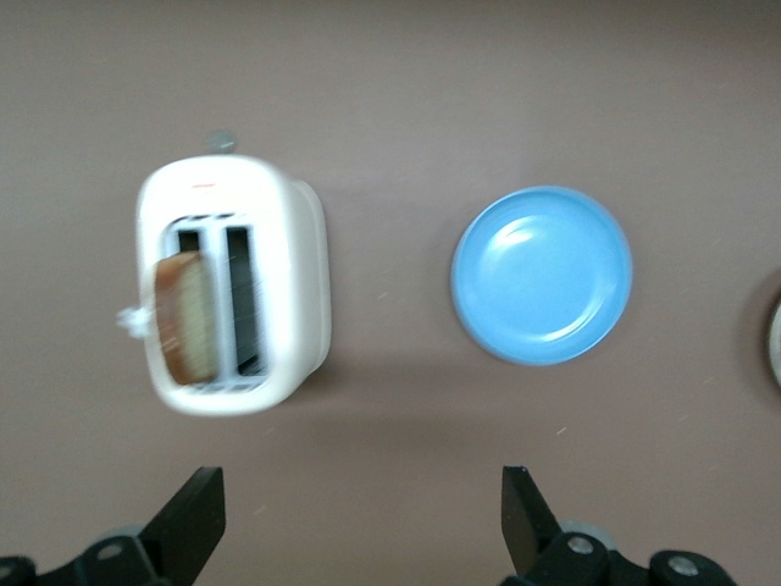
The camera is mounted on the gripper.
Operator: In the wrist camera image, does the bread need to be moved right or left to be at the blue plate located at 541,277?
A. right
B. left
Robot: A
Operator: Which way does the blue plate located at 541,277 need to move relative to the camera to reach the bread, farther or closer?
A. farther
B. closer
Robot: B
Operator: Is the blue plate located at 541,277 wider than 340 millimetres in width?
A. Yes
B. No
Robot: B
